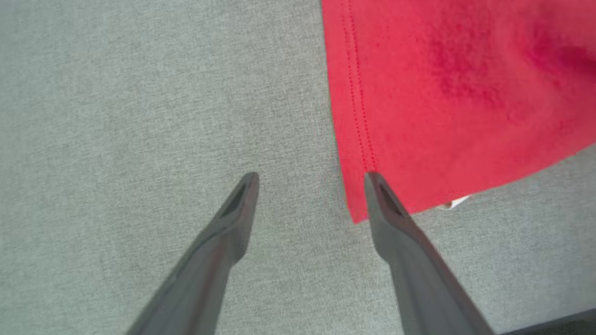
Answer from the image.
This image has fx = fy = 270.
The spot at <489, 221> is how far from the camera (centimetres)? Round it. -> 14 centimetres
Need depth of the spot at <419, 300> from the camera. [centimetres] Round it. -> 6 centimetres
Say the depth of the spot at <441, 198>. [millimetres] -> 132 millimetres
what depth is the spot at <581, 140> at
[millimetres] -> 122 millimetres
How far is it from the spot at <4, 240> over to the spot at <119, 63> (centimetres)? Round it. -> 13 centimetres
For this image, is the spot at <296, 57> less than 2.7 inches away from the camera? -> No
